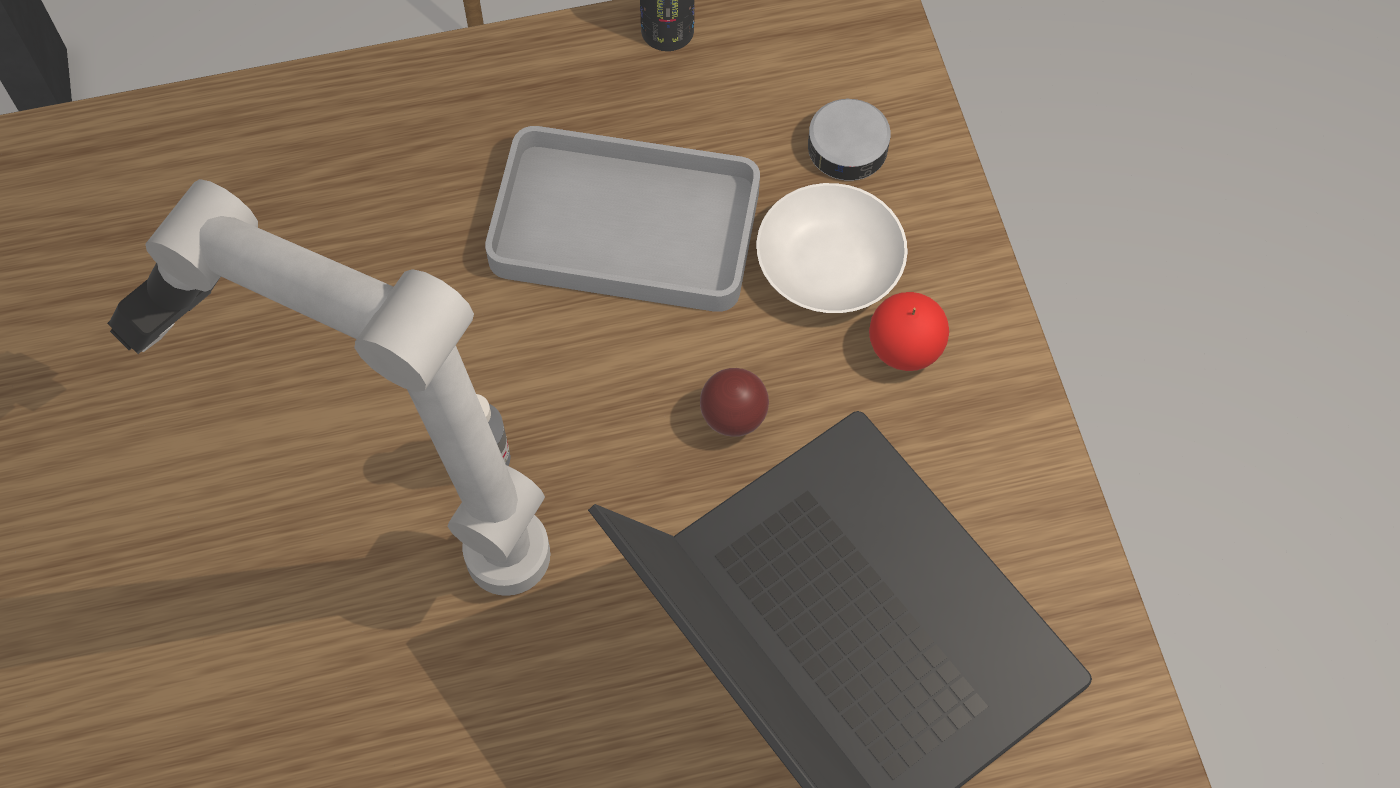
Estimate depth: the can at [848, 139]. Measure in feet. Roughly 5.9ft.
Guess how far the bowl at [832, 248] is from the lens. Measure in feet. Roughly 5.8ft.
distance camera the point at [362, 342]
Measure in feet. It's about 4.0ft away.
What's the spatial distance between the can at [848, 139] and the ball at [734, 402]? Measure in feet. roughly 1.1ft
